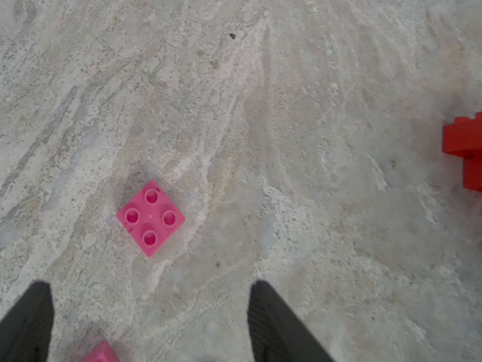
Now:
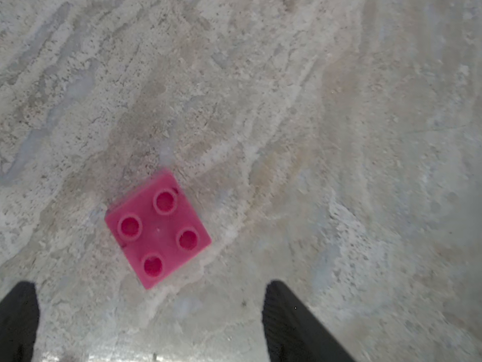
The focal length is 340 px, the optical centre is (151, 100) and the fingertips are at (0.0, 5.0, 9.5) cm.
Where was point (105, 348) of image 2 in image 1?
[128, 311]
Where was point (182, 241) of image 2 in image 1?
[166, 220]
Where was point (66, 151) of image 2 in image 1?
[85, 180]
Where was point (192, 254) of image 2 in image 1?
[174, 228]
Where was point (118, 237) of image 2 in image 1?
[126, 224]
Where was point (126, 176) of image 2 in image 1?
[127, 191]
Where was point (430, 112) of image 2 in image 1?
[317, 116]
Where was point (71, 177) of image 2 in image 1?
[91, 197]
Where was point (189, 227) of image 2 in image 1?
[170, 210]
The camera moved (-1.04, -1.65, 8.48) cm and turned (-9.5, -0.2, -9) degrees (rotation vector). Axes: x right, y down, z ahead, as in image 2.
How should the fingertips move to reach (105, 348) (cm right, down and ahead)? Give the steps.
In image 1: (128, 311)
Lens distortion: small
Corrected for the turn = (128, 311) rotated by (9.5, 0.2, 9) degrees = (105, 234)
Parallax in y = 234 - 348 = -114 px
Pixels from centre = 234 - 100 = 134 px
Depth = (focal length × move down - pixels from centre × move ahead) / parallax = (340 × (-1.65) - 134 × 8.48) / (-114) = (-561 - 1136.32) / (-114) = -1697.32 / (-114) = 14.9 cm
Right of the camera ≈ -2.0 cm
Down from the camera ≈ 10.1 cm
From the fingertips = (right, down, depth) - fingertips = (-2.0, 10.1, 14.9) - (0.0, 5.0, 9.5) = (-2.0, 5.1, 5.4) cm
If I closed now, would that point be between the fingertips? no
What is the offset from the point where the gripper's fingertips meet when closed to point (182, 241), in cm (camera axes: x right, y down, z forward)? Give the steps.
In image 1: (166, 220)
Lens distortion: small
Corrected for the turn = (166, 220) rotated by (9.5, 0.2, 9) degrees = (153, 161)
Parallax in y = 161 - 241 = -80 px
Pixels from centre = 161 - 100 = 61 px
Depth = (focal length × move down - pixels from centre × move ahead) / parallax = (340 × (-1.65) - 61 × 8.48) / (-80) = (-561 - 517.28) / (-80) = -1078.28 / (-80) = 13.5 cm
Right of the camera ≈ 1.2 cm
Down from the camera ≈ 5.2 cm
From the fingertips = (right, down, depth) - fingertips = (1.2, 5.2, 13.5) - (0.0, 5.0, 9.5) = (1.2, 0.2, 4.0) cm
If I closed now, would that point be between the fingertips? no
